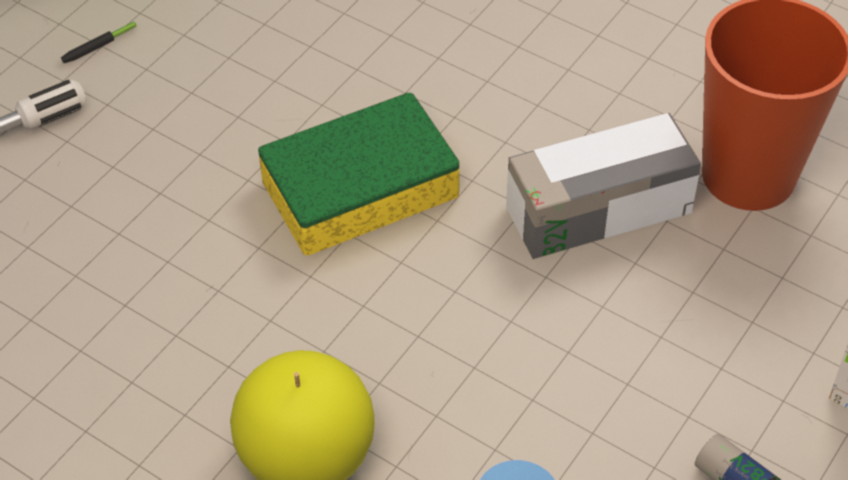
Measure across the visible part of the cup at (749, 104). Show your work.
True size ≈ 7.0 cm
Endpoints: (703, 103), (831, 107)
Size in pixels = √((831 - 703)² + (107 - 103)²) = 128 px
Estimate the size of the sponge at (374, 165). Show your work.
True size ≈ 10.5 cm
Endpoints: (275, 204), (443, 139)
Size in pixels = √((443 - 275)² + (204 - 139)²) = 180 px
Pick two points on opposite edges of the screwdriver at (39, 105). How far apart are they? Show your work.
True size ≈ 2.0 cm
Endpoints: (34, 93), (46, 123)
Size in pixels = √((46 - 34)² + (123 - 93)²) = 32 px
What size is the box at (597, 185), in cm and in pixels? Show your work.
True size ≈ 11.3 cm
Endpoints: (508, 211), (697, 157)
Size in pixels = √((697 - 508)² + (211 - 157)²) = 197 px
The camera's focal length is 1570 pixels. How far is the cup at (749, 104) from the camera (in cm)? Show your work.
Depth = focal length × true size / size in pixels = 1570 × 7.0 / 128 = 85.9 cm
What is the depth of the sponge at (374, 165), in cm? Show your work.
Depth = focal length × true size / size in pixels = 1570 × 10.5 / 180 = 91.6 cm
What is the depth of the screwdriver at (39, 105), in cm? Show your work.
Depth = focal length × true size / size in pixels = 1570 × 2.0 / 32 = 98.1 cm
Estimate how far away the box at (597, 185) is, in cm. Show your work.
Depth = focal length × true size / size in pixels = 1570 × 11.3 / 197 = 90.1 cm
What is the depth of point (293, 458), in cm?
76.5
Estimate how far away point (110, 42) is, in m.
1.016
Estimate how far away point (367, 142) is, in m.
0.919
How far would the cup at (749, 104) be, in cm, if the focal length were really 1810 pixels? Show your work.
Depth = focal length × true size / size in pixels = 1810 × 7.0 / 128 = 99.0 cm
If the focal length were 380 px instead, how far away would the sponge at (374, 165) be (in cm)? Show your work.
Depth = focal length × true size / size in pixels = 380 × 10.5 / 180 = 22.2 cm
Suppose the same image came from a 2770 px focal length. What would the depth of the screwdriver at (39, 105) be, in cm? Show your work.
Depth = focal length × true size / size in pixels = 2770 × 2.0 / 32 = 173.1 cm
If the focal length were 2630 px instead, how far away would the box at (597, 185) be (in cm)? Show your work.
Depth = focal length × true size / size in pixels = 2630 × 11.3 / 197 = 150.9 cm
